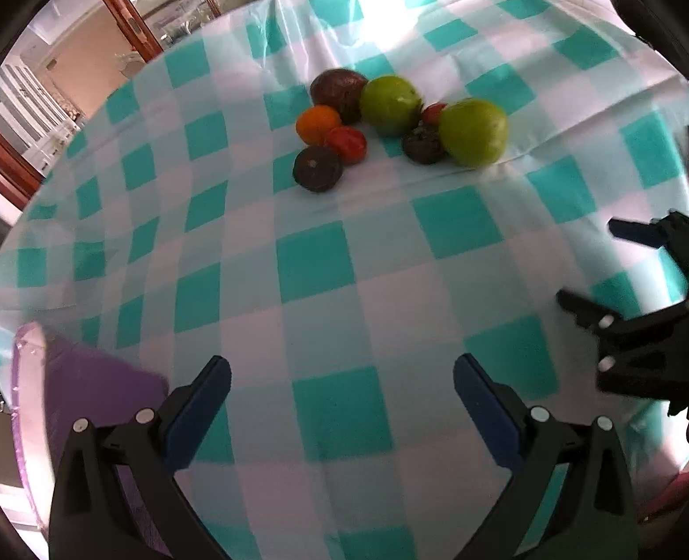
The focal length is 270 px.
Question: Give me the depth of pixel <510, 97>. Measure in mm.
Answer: 165

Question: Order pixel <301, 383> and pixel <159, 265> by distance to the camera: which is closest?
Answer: pixel <301, 383>

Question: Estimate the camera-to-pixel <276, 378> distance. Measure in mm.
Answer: 167

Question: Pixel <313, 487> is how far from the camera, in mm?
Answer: 132

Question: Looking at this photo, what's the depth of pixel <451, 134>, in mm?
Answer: 170

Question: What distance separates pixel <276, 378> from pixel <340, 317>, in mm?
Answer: 58

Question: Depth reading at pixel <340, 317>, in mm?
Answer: 175

